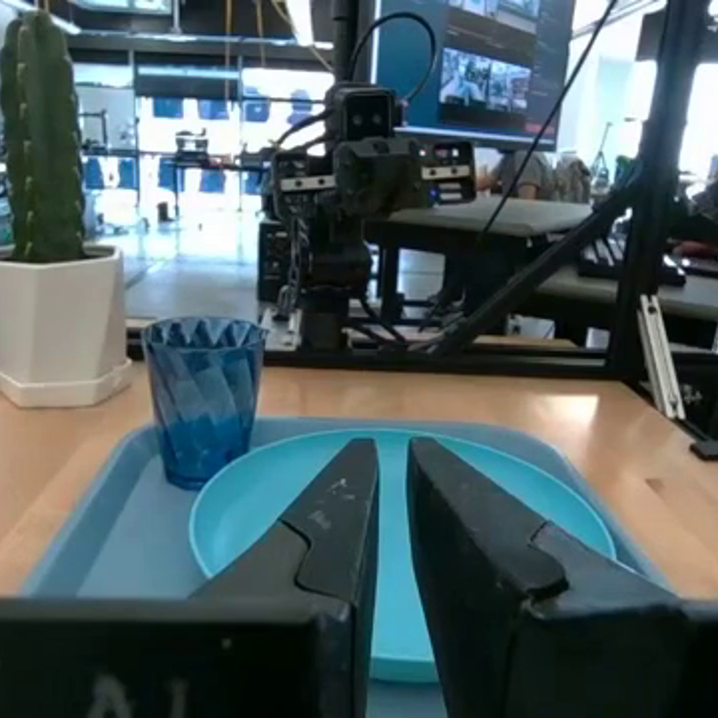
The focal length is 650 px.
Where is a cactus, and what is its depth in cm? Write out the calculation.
Pixel: (36, 70)
Edges: (7, 139), (78, 134)
Apparent size = √((78 − 7)² + (139 − 134)²) = 71 px
Actual size ≈ 6.1 cm
Depth = focal length × actual size ÷ apparent size = 650 × 6.1 ÷ 71 = 55.8 cm
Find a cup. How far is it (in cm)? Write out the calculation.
Pixel: (218, 397)
Edges: (154, 403), (256, 403)
Apparent size = 256 − 154 = 102 px
Actual size ≈ 7.1 cm
Depth = focal length × actual size ÷ apparent size = 650 × 7.1 ÷ 102 = 45.2 cm
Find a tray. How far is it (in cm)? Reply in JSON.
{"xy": [120, 557], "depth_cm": 38.9}
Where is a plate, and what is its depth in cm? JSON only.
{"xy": [258, 485], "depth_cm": 43.4}
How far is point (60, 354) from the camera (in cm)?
59.8
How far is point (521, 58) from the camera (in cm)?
134.3
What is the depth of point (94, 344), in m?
0.615
